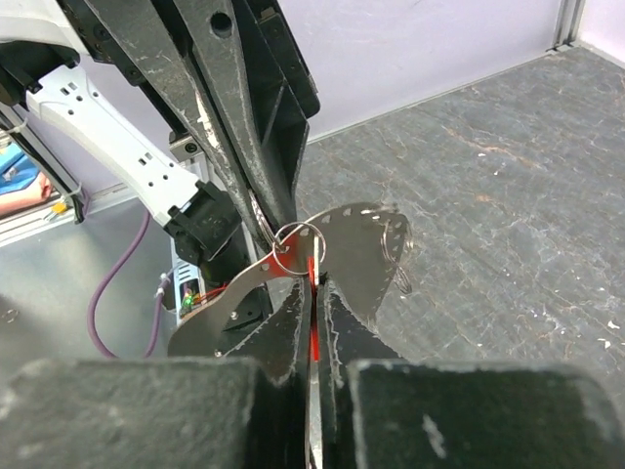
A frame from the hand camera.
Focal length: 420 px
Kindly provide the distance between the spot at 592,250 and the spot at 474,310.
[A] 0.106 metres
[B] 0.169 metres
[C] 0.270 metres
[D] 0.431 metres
B
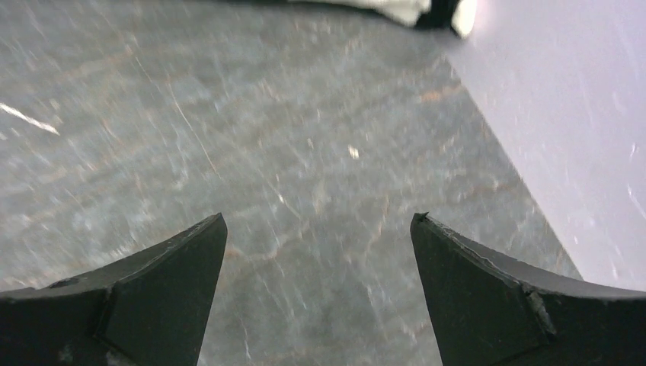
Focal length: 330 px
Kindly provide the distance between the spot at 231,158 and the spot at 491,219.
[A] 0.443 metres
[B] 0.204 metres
B
